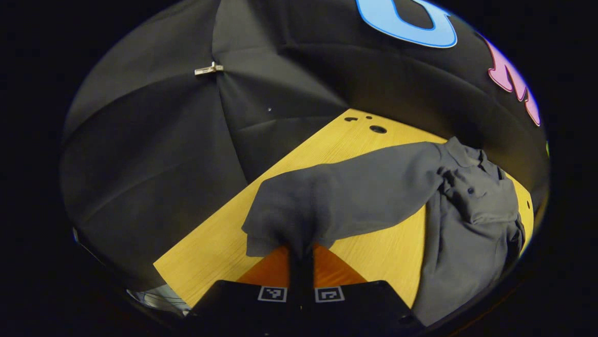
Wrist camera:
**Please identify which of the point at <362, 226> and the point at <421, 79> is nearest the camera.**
the point at <362, 226>

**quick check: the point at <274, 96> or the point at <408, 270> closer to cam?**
the point at <408, 270>

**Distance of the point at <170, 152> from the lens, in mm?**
421mm

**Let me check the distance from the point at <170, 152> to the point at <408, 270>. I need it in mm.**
674mm

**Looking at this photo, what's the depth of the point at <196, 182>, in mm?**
526mm

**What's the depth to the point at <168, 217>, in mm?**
467mm

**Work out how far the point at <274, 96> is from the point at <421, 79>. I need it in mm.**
500mm

